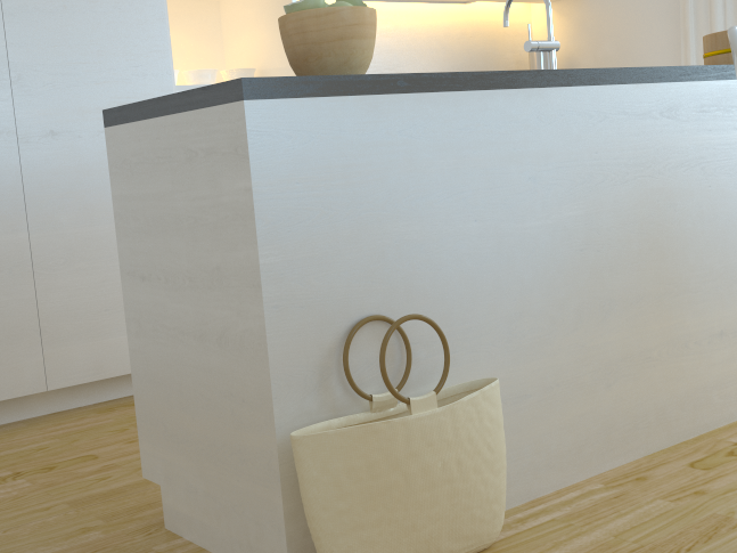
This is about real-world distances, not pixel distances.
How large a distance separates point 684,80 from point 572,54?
3017 mm

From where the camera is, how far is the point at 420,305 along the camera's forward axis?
205cm

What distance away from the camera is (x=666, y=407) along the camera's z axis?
101 inches

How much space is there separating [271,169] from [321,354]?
1.18 feet

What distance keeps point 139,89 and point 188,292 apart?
1.76m

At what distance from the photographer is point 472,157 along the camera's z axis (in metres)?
2.12

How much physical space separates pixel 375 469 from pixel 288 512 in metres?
0.19

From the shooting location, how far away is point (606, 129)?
2.39m

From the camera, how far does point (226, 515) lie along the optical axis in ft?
6.68

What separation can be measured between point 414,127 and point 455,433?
608 millimetres

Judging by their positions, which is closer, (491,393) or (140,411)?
(491,393)

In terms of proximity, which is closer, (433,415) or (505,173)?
(433,415)

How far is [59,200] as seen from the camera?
11.2 feet

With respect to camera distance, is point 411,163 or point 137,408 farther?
point 137,408

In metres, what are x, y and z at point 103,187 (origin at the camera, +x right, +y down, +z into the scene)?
(-0.93, -0.31, 3.51)

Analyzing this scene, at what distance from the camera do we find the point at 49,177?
3384mm

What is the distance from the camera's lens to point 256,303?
72.1 inches

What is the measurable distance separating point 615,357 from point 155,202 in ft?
3.77

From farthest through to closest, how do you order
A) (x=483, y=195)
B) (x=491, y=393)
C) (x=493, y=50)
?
(x=493, y=50) → (x=483, y=195) → (x=491, y=393)

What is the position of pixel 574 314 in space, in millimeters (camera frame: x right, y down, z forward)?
(473, 86, 2344)

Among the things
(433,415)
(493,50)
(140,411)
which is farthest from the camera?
(493,50)

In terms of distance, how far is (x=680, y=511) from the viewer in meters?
2.15

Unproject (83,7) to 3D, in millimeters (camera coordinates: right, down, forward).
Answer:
(-984, -929, 3436)
